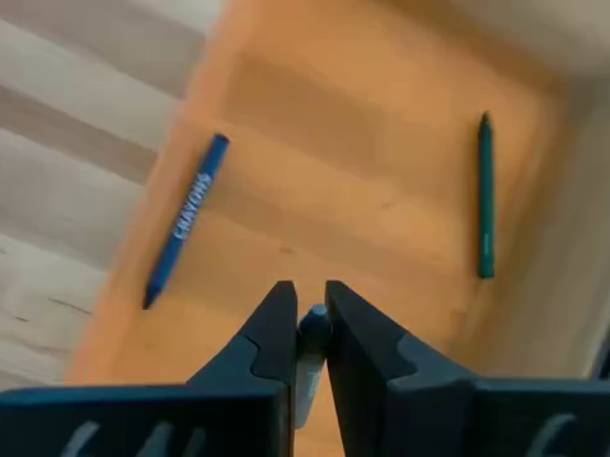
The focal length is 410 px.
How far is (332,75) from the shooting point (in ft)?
0.686

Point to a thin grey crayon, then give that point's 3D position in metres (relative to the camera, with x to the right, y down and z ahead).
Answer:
(308, 335), at (0.001, 0.024, 0.094)

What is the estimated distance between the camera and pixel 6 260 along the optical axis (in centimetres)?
17.4

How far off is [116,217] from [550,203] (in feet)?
0.755

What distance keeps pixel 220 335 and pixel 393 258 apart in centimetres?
9.8

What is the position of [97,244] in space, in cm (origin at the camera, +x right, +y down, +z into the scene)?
(-9.6, 0.7, 18.4)

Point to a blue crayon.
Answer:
(186, 218)

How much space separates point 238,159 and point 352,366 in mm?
142

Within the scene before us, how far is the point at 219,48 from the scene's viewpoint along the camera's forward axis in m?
0.194

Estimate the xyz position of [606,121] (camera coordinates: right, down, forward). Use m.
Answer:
(0.149, -0.053, 0.216)

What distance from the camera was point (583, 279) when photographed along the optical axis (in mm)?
203

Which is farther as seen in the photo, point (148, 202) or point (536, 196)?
point (536, 196)

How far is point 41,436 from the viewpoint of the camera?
0.035 meters

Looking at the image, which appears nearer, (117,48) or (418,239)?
(117,48)

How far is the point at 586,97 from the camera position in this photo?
0.226 meters

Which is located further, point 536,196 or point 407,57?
point 536,196

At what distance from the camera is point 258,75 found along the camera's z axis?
0.199 metres

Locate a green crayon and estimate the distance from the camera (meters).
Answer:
[484,194], 0.232 meters

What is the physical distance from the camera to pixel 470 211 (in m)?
0.235

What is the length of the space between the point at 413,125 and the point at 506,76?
6.2 centimetres
